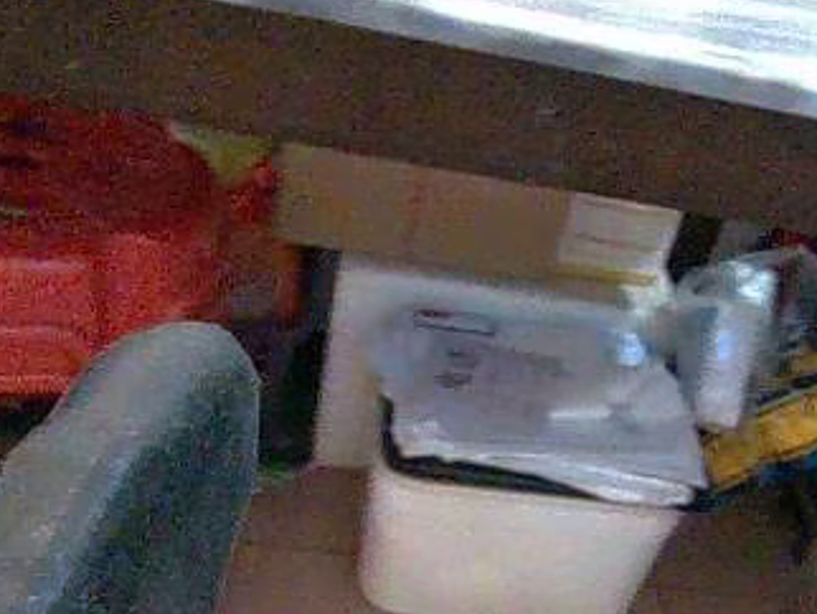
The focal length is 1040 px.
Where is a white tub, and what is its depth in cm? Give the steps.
Pixel: (516, 526)
Edges: (360, 528), (641, 583)
Span in the image = √((641 − 360)² + (583 − 528)²) = 286 px
Actual span ≈ 28.9 cm
Depth = focal length × actual span ÷ span in the image = 1040 × 28.9 ÷ 286 = 105.1 cm
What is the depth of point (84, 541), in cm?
6.6
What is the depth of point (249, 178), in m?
1.046
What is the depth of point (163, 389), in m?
0.083
